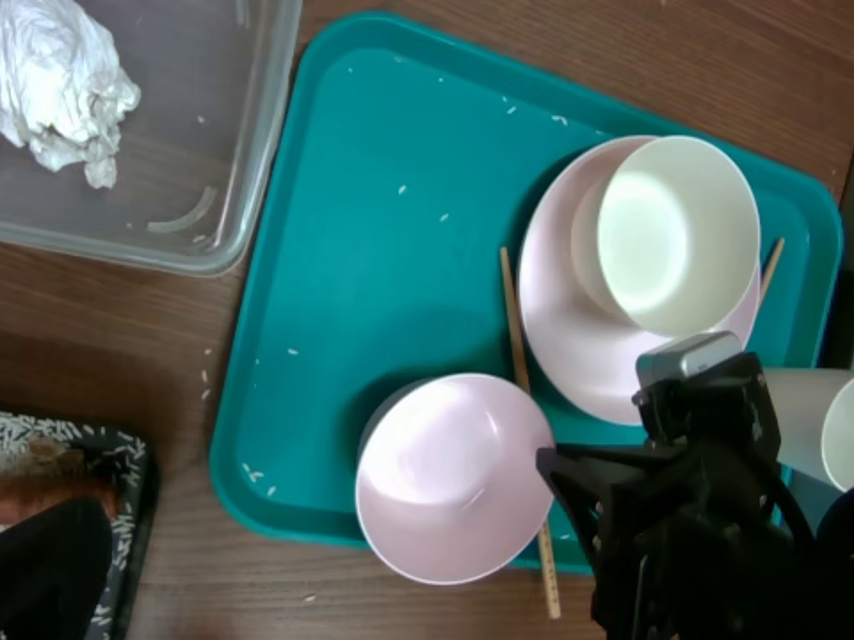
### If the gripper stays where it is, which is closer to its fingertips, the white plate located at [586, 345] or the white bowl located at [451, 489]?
the white bowl

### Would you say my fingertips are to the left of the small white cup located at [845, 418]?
yep

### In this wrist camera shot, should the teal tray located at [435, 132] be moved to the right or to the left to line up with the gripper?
left

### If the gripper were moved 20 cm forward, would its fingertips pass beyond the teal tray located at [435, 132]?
nope

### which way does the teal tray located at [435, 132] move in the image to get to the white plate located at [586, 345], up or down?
down

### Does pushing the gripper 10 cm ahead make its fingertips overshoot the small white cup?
nope

